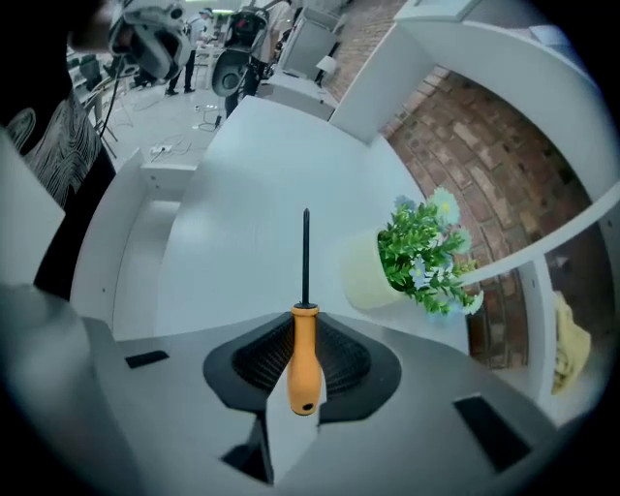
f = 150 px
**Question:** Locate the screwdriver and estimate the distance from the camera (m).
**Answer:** (304, 360), 0.097 metres

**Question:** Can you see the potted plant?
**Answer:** Yes

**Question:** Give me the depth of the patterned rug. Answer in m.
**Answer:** No patterned rug visible

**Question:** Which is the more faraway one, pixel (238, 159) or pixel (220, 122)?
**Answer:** Pixel (220, 122)

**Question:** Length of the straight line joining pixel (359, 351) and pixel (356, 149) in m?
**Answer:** 0.651 metres

